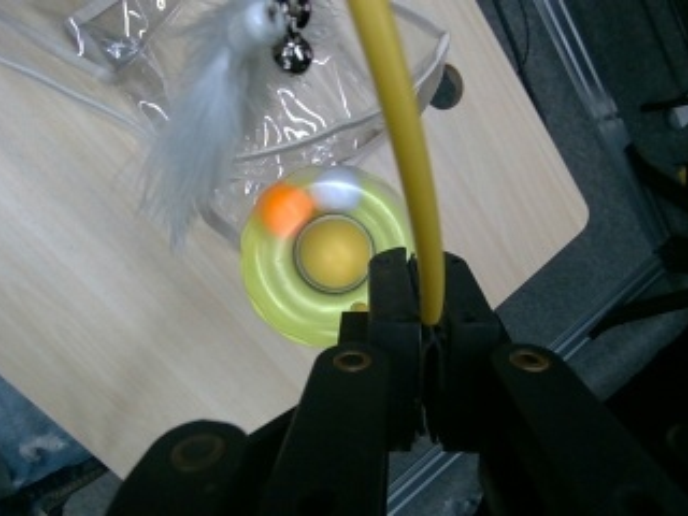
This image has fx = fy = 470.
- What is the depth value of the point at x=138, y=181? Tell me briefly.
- From the viewpoint of this photo, the point at x=138, y=181 is 0.445 m away.
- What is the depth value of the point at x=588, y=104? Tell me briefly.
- From the viewpoint of this photo, the point at x=588, y=104 is 1.276 m away.
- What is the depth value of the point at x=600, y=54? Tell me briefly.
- From the viewpoint of this photo, the point at x=600, y=54 is 1.264 m away.
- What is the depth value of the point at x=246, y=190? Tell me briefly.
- From the viewpoint of this photo, the point at x=246, y=190 is 0.467 m away.
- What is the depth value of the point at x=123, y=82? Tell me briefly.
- From the viewpoint of this photo, the point at x=123, y=82 is 0.430 m away.
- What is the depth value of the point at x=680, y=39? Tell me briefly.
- From the viewpoint of this photo, the point at x=680, y=39 is 1.318 m away.
